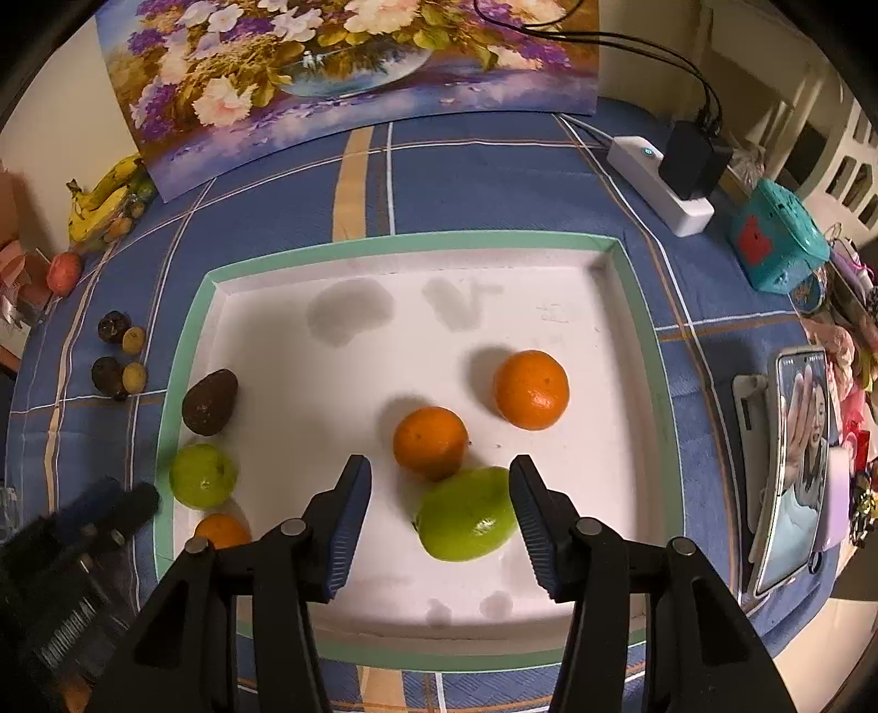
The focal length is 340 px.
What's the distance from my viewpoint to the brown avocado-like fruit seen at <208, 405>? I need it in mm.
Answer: roughly 163 millimeters
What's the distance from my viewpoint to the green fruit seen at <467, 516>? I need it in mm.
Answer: roughly 125 millimeters
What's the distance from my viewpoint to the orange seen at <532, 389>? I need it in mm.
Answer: roughly 147 millimeters
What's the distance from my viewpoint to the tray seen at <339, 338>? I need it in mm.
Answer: roughly 198 millimeters
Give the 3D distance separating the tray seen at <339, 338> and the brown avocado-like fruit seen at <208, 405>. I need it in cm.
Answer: roughly 9.1 centimeters
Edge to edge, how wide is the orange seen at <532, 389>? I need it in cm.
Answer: roughly 3.6 centimeters
